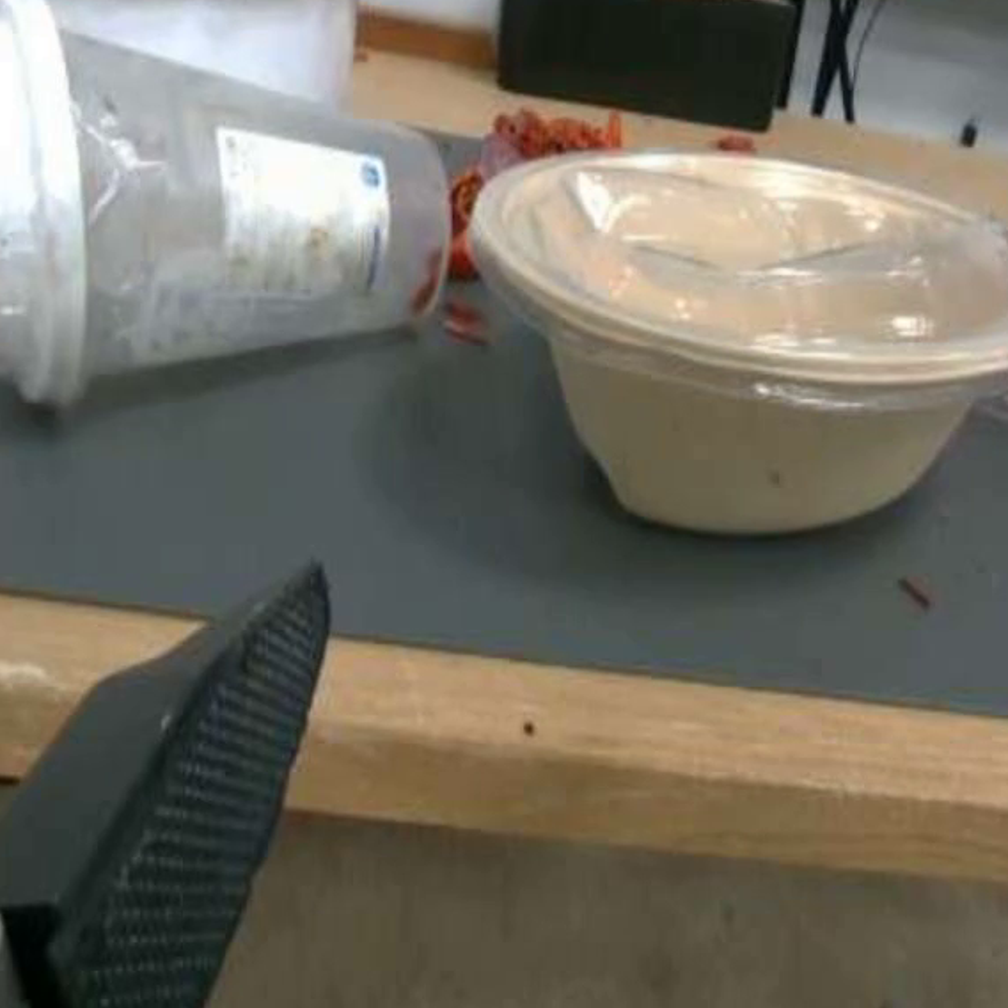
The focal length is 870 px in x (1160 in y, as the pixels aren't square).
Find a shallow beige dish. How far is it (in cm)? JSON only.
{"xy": [765, 382], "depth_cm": 21.3}
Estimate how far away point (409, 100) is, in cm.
61.5
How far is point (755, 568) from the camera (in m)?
0.27
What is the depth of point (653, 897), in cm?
113.5
